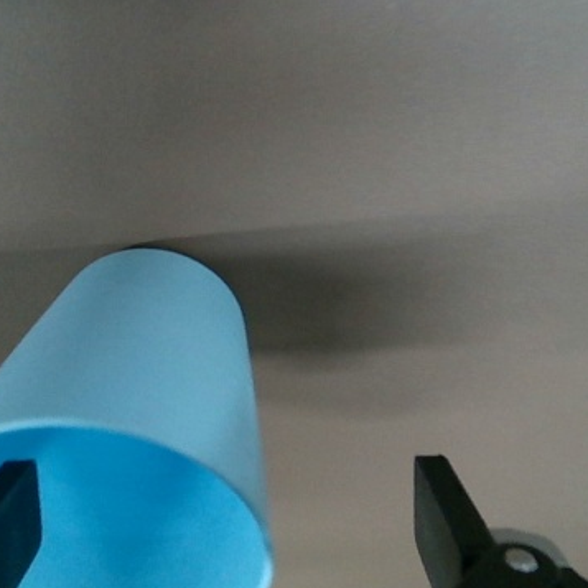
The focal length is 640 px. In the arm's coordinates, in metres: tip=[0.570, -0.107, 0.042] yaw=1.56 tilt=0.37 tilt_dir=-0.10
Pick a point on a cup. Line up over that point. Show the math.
Cup: at (137, 348)
Where the gripper would land: (229, 465)
Offset right in the image ≈ -0.018 m
Offset up in the image ≈ 0.040 m
Image right, in the arm's axes = (cos(yaw), sin(yaw)) = (cos(1.56), sin(1.56)) = (0.011, 1.000)
Image up, in the arm's axes = (-sin(yaw), cos(yaw)) = (-1.000, 0.011)
Move = offset right × image right + offset up × image up = -0.018 × (0.011, 1.000) + 0.040 × (-1.000, 0.011) = (-0.040, -0.018) m
Target = tip + move = (0.570, -0.107) + (-0.040, -0.018) = (0.530, -0.125) m
Length of the move = √((-0.040)² + (-0.018)²) = 0.044 m
Lined up to begin with (within 0.02 m)? 0.044 ≥ 0.02, so no
